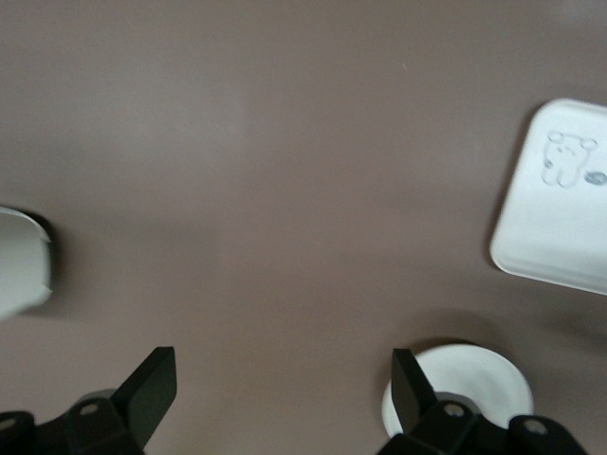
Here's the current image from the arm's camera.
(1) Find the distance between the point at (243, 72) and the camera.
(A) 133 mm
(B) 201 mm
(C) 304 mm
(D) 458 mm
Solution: (D) 458 mm
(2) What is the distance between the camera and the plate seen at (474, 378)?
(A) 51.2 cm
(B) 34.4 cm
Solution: (A) 51.2 cm
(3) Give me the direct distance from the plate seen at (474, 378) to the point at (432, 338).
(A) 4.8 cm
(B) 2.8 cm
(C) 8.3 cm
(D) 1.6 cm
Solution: (C) 8.3 cm
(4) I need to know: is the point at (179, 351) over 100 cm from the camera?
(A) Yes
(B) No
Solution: (B) No
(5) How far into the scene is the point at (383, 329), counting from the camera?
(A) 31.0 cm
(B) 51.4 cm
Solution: (B) 51.4 cm
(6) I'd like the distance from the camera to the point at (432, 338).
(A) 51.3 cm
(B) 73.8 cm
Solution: (A) 51.3 cm
